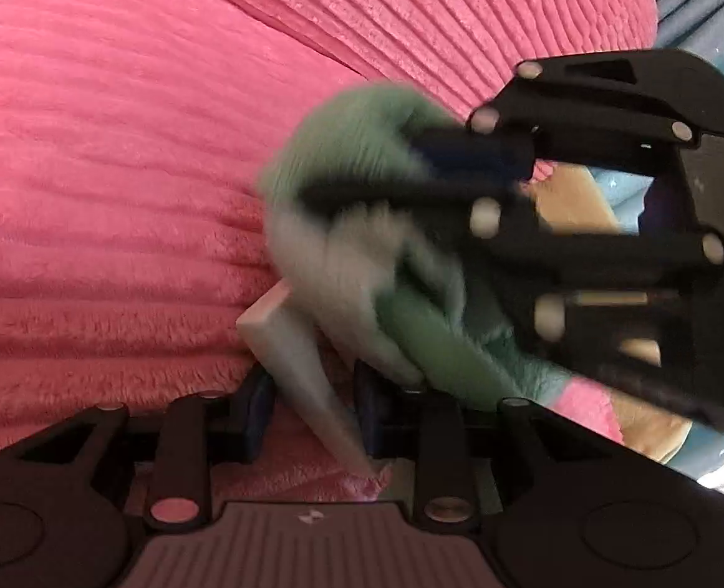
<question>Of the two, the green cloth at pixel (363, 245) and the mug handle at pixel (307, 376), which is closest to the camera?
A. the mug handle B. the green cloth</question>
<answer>B</answer>
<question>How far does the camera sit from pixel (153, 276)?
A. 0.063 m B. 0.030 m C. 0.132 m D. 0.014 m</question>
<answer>C</answer>
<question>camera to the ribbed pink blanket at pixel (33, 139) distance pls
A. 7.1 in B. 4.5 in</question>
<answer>B</answer>
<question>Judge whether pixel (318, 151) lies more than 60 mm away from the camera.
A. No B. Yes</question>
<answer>B</answer>
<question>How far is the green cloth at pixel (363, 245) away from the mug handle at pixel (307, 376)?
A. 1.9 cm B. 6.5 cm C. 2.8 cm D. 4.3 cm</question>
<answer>D</answer>
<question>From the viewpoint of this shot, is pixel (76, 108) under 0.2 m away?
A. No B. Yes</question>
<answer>B</answer>
